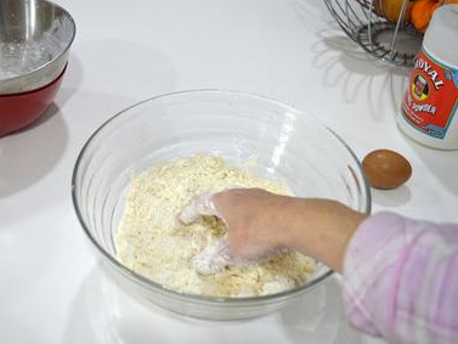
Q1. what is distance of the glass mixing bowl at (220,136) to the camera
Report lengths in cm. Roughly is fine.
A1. Roughly 86 centimeters.

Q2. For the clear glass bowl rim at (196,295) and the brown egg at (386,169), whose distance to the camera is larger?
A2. I think the brown egg.

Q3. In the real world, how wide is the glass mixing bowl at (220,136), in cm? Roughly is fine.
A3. About 31 centimeters.

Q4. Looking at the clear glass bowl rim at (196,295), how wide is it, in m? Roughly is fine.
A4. It's about 0.25 meters across.

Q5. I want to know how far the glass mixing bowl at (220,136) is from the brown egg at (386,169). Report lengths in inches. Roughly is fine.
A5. About 7 inches apart.

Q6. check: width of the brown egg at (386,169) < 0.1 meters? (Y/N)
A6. Y

